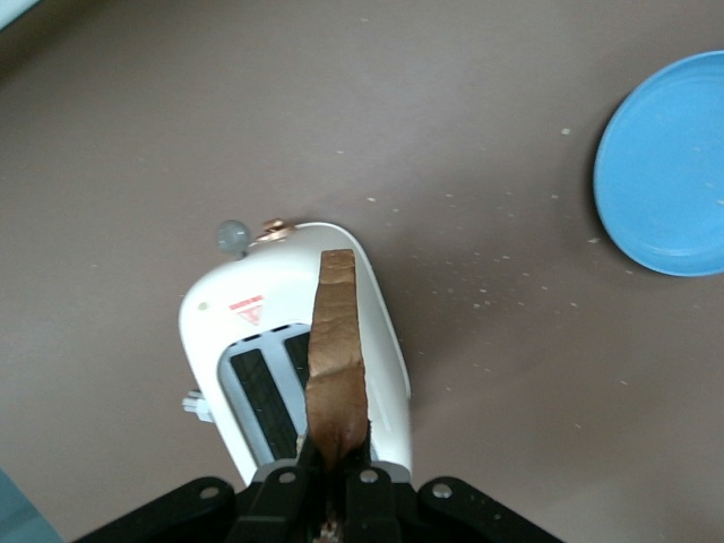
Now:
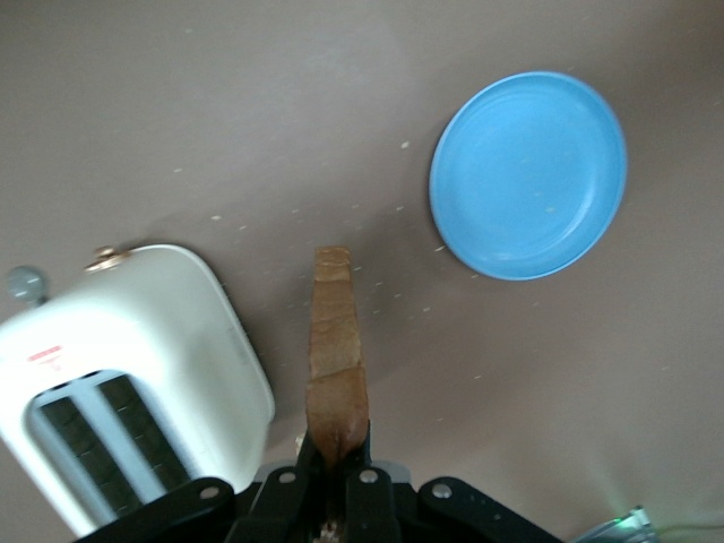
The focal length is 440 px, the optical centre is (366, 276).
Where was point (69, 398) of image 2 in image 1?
[258, 351]
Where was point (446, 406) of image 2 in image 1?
[587, 412]
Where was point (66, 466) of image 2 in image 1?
[245, 418]
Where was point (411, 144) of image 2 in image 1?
[572, 130]
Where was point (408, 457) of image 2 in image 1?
[541, 464]
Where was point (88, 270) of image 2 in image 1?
[261, 240]
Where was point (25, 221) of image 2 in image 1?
[200, 197]
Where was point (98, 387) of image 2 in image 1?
[285, 342]
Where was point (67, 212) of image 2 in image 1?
[236, 189]
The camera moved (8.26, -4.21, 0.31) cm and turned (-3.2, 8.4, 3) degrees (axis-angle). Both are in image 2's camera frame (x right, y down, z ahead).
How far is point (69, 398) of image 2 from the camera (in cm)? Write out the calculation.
Match in image 1: (258, 351)
Lens distortion: small
Without the rotation = (258, 351) rotated by (3.2, -8.4, -3) degrees = (191, 336)
Disparity in x = 191 − 69 = 122 px
Pixels from centre = 191 − 366 = -175 px
Depth = (focal length × move right − pixels from centre × move ahead) ÷ disparity = (440 × 8.26 − (-175) × 0.31) ÷ 122 = (3634.4 − (-54.25)) ÷ 122 = 3688.65 ÷ 122 = 30.2 cm
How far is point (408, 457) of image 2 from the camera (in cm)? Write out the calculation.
Match in image 1: (541, 464)
Lens distortion: small
Without the rotation = (541, 464) rotated by (3.2, -8.4, -3) degrees = (475, 421)
Disparity in x = 475 − 408 = 67 px
Pixels from centre = 475 − 366 = 109 px
Depth = (focal length × move right − pixels from centre × move ahead) ÷ disparity = (440 × 8.26 − 109 × 0.31) ÷ 67 = (3634.4 − 33.79) ÷ 67 = 3600.61 ÷ 67 = 53.7 cm
